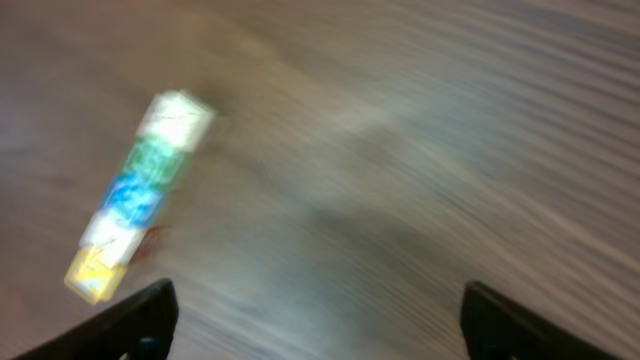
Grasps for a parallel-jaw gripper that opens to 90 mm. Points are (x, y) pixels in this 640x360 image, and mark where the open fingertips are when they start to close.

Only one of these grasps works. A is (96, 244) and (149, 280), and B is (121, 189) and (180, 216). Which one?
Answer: B

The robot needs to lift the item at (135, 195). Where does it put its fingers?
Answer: [[115, 163], [203, 212]]

